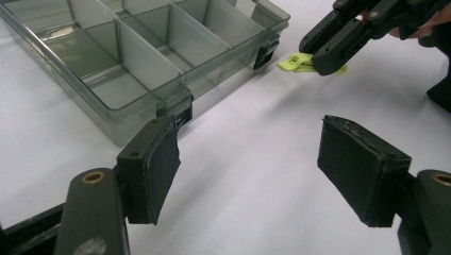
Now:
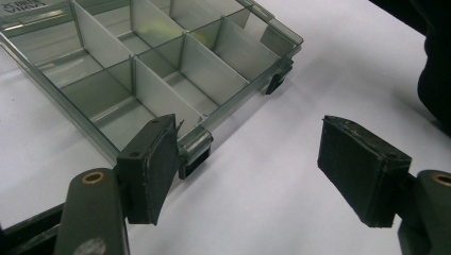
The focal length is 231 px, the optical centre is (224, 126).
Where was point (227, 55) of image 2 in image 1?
[215, 33]
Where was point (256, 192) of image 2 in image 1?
[239, 156]
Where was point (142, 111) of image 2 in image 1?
[129, 78]
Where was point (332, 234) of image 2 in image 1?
[316, 198]
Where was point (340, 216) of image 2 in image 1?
[326, 183]
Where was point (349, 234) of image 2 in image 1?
[334, 200]
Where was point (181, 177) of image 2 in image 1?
hidden
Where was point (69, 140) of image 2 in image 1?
[55, 100]
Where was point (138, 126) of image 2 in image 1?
[124, 91]
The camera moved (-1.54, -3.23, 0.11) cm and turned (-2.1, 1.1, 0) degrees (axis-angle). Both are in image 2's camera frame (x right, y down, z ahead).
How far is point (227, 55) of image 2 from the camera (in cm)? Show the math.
Same point in image 1: (215, 33)
Lens distortion: small
With the camera's turn undone = (215, 33) rotated by (2.1, -1.1, 0) degrees = (210, 23)
Disparity in y = 23 - 55 = -32 px
Pixels from centre = 23 - 126 = -103 px
Depth = (focal length * move down - pixels from centre * move ahead) / disparity = (231 * (-3.23) - (-103) * 0.11) / (-32) = (-746.13 - (-11.33)) / (-32) = -734.8 / (-32) = 23.0 cm
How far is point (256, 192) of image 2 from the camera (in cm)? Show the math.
Same point in image 1: (239, 156)
Lens distortion: small
With the camera's turn undone = (239, 156) rotated by (2.1, -1.1, 0) degrees = (234, 147)
Disparity in y = 147 - 192 = -45 px
Pixels from centre = 147 - 126 = 21 px
Depth = (focal length * move down - pixels from centre * move ahead) / disparity = (231 * (-3.23) - 21 * 0.11) / (-45) = (-746.13 - 2.31) / (-45) = -748.44 / (-45) = 16.6 cm
